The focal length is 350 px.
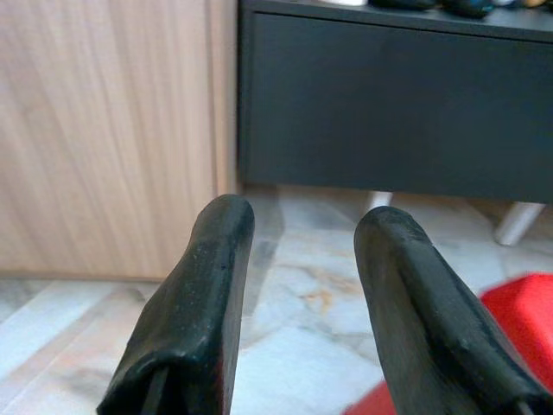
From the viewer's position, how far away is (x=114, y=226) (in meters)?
0.622

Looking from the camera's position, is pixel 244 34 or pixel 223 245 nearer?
pixel 223 245

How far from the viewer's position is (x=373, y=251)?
0.091 metres

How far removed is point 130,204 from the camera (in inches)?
23.19

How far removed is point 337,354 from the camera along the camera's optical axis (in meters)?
0.715

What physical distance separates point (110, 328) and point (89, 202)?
0.287m

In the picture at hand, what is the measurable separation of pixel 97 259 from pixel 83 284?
15.8cm

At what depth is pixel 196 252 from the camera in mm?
71

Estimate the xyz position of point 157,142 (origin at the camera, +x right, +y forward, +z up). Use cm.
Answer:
(-17.5, 51.3, 9.3)

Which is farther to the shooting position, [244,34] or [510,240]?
[510,240]

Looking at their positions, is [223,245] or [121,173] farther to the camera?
[121,173]

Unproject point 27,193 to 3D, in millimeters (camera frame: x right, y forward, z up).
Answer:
(-409, 573, 20)

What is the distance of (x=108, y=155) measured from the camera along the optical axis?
527 millimetres

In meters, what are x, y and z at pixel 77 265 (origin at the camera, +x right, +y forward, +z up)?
(-0.396, 0.693, -0.119)

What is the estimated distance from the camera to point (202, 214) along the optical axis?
0.313 ft

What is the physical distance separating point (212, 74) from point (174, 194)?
0.214 meters

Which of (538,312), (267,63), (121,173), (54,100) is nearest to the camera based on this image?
(538,312)

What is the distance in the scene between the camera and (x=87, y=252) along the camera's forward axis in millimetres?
668

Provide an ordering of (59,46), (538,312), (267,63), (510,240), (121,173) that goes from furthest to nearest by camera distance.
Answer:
(510,240), (267,63), (121,173), (59,46), (538,312)

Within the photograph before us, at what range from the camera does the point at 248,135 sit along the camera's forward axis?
696mm

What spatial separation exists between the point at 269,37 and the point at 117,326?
2.066ft

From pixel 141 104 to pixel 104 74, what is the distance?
0.054 meters

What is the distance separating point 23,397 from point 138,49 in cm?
61.4
